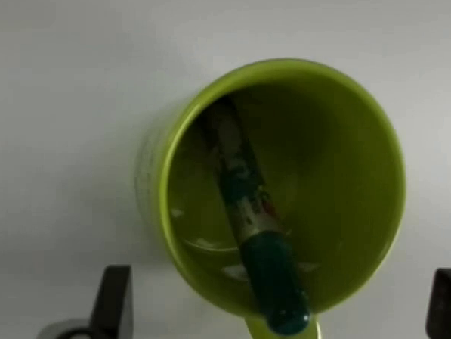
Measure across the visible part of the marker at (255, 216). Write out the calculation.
Actual span ≈ 1.7 cm
Opposite edges: (231, 225), (274, 210)
Apparent span = √((274 - 231)² + (225 - 210)²) = 46 px
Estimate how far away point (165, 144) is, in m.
0.178
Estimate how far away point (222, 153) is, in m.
0.223
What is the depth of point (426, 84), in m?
0.282
